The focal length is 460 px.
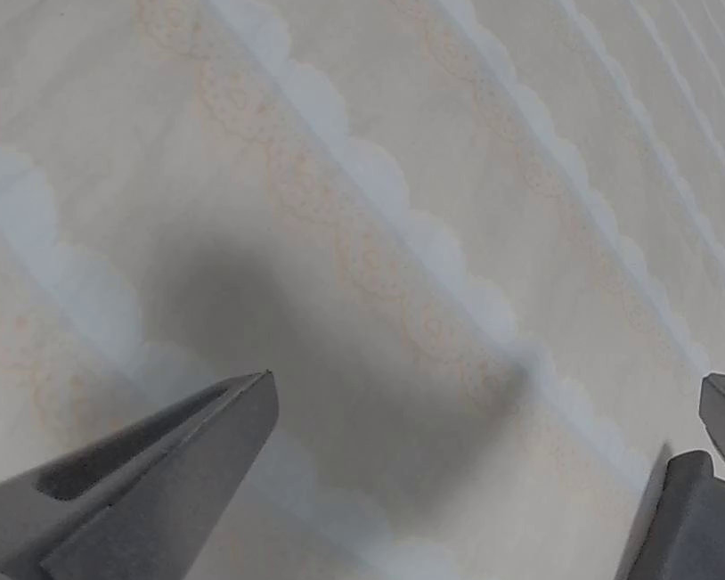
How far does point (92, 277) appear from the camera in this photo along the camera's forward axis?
0.103m

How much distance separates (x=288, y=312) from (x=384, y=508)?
0.061 meters

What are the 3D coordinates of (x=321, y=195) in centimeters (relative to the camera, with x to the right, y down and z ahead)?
(-1.2, -2.6, 12.9)

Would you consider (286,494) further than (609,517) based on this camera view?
No

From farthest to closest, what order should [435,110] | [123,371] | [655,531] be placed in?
[655,531] > [435,110] > [123,371]

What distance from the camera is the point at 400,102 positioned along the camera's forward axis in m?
0.141

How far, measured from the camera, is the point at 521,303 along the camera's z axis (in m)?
0.159

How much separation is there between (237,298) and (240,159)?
0.036 meters

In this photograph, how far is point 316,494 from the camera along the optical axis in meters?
0.123

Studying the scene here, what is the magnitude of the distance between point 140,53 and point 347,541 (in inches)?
5.40

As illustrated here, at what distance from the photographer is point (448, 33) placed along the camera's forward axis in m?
0.151

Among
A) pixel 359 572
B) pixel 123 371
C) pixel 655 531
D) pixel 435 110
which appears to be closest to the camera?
pixel 123 371

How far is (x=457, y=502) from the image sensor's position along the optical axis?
14.2 centimetres

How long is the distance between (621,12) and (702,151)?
110 millimetres

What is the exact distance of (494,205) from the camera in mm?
156

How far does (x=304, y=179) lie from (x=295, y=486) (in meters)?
0.080

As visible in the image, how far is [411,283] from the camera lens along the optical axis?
0.460 feet

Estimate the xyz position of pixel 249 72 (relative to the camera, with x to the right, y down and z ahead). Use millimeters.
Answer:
(-34, -58, 120)

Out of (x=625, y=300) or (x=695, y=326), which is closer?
(x=625, y=300)

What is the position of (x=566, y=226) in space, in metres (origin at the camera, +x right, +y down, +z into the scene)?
(0.081, -0.023, 0.172)

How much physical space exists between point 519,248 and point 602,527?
12.2cm

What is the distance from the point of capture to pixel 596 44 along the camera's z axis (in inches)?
7.55

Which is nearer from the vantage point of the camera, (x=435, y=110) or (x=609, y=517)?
(x=435, y=110)
